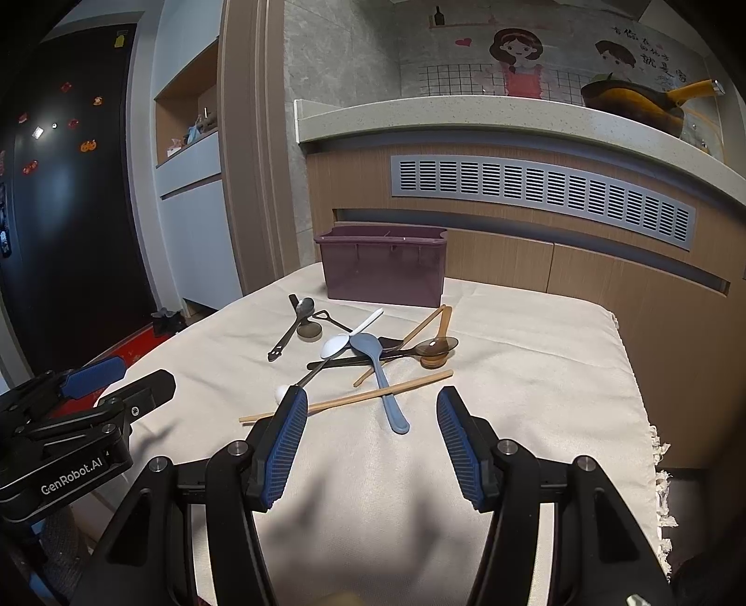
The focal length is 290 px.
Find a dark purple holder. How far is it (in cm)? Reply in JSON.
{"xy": [374, 264], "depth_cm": 40.0}
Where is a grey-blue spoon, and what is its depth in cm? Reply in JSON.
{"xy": [366, 344], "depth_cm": 31.1}
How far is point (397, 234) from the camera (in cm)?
44.1
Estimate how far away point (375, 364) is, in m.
0.29
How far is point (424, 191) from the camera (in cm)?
46.8
